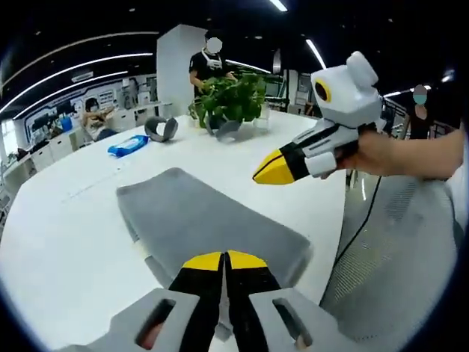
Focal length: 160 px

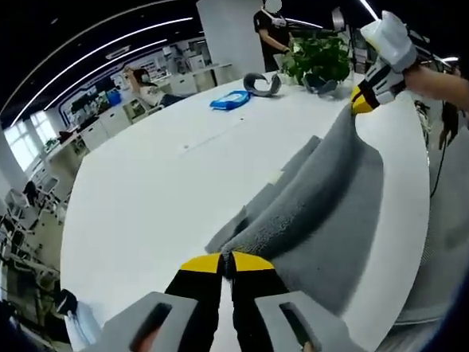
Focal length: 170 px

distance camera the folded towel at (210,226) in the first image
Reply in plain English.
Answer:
Roughly 0.258 metres from the viewpoint.
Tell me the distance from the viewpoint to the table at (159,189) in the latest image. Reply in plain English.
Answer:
Somewhere near 0.347 metres.
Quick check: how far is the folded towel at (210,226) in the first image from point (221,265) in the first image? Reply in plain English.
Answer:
Looks like 0.180 metres.
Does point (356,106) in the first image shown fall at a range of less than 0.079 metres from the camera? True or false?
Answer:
false
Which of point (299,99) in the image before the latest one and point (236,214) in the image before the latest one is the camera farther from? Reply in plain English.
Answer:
The more distant is point (299,99) in the image before the latest one.
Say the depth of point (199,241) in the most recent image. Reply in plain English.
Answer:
The depth is 0.240 metres.
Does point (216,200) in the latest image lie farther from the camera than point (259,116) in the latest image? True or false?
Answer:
false
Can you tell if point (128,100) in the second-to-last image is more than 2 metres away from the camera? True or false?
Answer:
true
